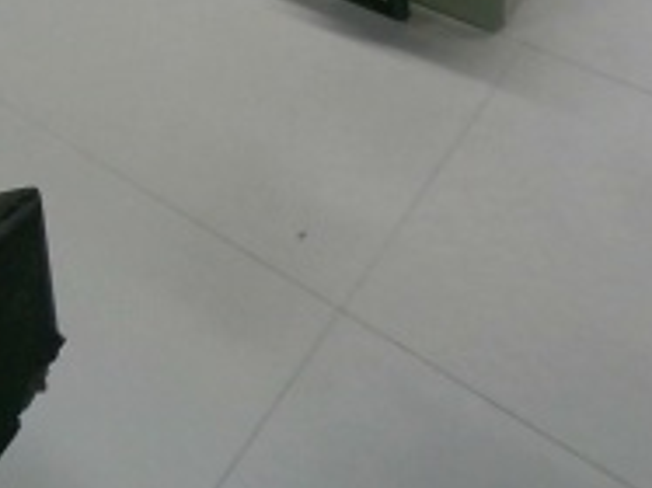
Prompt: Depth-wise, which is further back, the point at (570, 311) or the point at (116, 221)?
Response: point at (116, 221)

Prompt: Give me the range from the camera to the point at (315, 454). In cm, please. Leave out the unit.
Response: 17.6

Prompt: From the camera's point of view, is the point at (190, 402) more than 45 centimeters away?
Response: no

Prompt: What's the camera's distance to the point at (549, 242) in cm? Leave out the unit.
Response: 18.6

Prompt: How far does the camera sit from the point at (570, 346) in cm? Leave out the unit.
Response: 17.5

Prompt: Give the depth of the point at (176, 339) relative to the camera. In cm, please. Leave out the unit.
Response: 19.3

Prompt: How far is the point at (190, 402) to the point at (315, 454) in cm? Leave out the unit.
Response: 3.3

